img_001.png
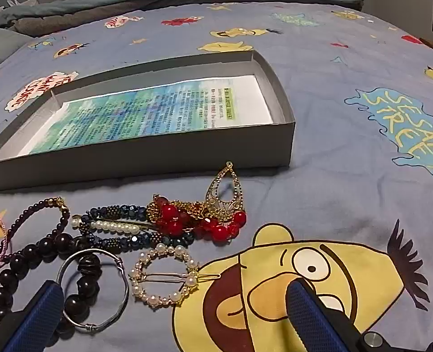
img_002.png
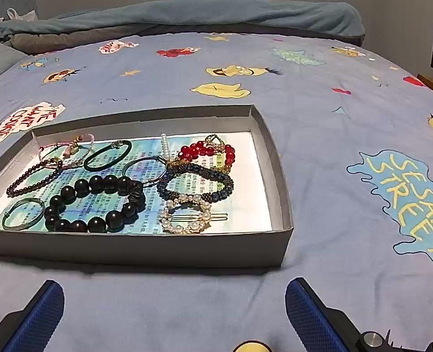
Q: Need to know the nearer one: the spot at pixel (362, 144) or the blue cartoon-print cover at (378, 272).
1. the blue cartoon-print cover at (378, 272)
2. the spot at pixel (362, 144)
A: 1
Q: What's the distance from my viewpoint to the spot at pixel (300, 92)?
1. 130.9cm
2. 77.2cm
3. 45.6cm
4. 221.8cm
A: 3
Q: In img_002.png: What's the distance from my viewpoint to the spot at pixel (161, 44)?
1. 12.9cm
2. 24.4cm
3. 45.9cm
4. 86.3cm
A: 4
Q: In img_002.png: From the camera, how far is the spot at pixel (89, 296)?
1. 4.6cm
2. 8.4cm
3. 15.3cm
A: 3
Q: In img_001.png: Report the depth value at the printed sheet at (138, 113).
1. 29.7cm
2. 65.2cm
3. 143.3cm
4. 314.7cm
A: 1
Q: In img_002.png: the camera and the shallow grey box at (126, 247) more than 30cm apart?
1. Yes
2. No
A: 2
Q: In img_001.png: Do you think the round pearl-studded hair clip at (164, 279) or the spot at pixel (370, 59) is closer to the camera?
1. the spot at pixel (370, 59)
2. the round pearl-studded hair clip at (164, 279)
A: 2
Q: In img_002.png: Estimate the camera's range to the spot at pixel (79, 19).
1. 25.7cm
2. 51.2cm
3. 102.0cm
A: 3
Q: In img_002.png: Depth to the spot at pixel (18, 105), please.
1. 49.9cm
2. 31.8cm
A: 1
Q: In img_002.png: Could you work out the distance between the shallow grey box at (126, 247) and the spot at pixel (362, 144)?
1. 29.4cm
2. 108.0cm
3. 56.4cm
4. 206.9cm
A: 1
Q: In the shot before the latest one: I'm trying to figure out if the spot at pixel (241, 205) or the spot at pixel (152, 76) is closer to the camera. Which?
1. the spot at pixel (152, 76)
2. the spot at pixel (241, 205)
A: 2
